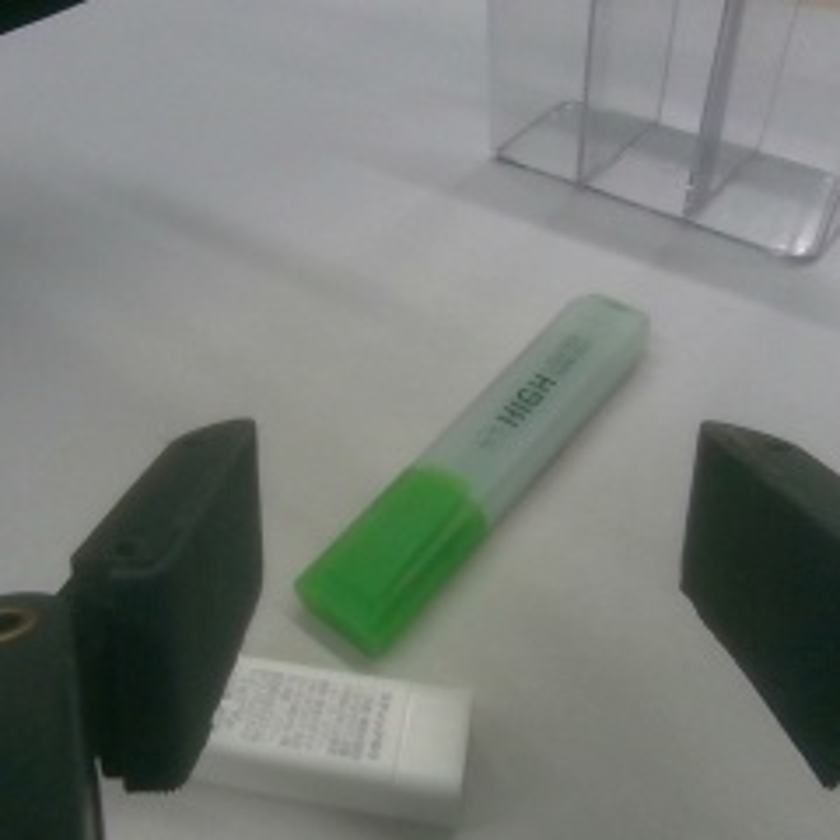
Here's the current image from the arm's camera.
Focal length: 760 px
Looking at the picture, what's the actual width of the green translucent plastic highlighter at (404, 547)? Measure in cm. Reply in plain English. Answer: Something like 2.3 cm.
